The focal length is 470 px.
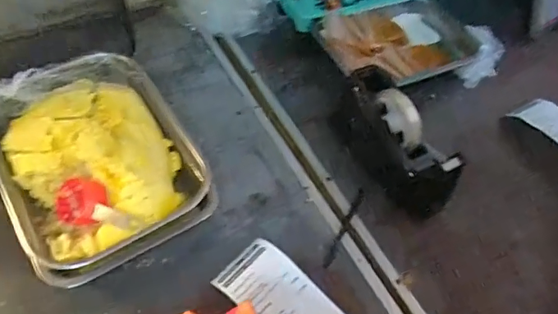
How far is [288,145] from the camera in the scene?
26.68 inches

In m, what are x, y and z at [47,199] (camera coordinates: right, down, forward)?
(-0.277, 0.050, 0.561)

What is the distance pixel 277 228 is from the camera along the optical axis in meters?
0.594

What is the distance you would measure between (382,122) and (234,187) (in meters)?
0.213

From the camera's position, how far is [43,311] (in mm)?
508

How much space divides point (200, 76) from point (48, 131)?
247mm

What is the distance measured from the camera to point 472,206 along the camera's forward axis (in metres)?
0.602

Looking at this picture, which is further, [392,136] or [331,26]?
[331,26]

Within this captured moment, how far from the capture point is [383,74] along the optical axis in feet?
1.987

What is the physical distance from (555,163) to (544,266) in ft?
0.498

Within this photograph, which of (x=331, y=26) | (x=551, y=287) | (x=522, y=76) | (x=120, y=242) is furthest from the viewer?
(x=522, y=76)

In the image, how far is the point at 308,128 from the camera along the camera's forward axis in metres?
0.685

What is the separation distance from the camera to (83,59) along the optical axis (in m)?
0.651

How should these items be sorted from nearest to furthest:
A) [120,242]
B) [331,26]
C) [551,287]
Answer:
1. [120,242]
2. [551,287]
3. [331,26]

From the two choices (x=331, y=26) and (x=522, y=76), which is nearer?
(x=331, y=26)

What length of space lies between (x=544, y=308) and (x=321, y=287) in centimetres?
28.7

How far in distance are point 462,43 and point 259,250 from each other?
1.672 ft

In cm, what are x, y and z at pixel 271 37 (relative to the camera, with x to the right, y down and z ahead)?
(-1.3, -20.1, 79.0)

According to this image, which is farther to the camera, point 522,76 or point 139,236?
point 522,76

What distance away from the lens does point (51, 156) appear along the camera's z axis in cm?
56.4

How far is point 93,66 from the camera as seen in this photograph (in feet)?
2.114

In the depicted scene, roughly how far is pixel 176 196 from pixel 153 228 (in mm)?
49

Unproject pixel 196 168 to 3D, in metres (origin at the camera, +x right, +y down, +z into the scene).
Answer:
(-0.102, 0.015, 0.578)
